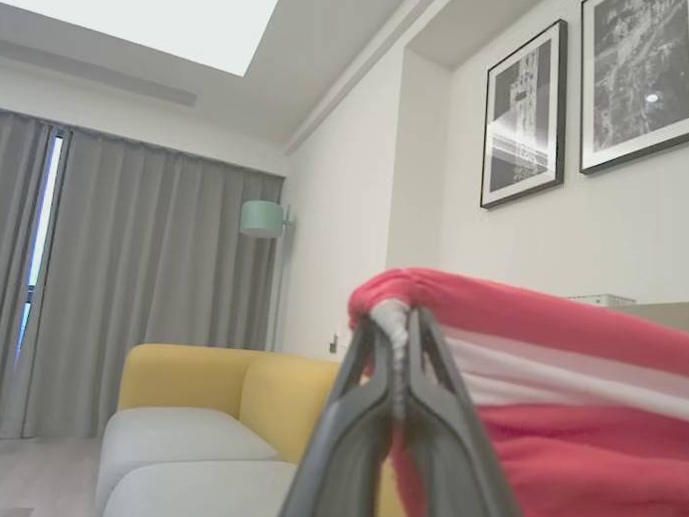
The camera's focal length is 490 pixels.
the spot at [106, 343] or the spot at [135, 18] farther away: the spot at [106, 343]
the spot at [79, 239] depth value: 3.37 m
farther from viewpoint the spot at [426, 92] vs the spot at [35, 38]: the spot at [35, 38]
depth of the spot at [241, 459]: 1.53 m
distance the spot at [135, 18] to the spot at [106, 343]: 1.99 m
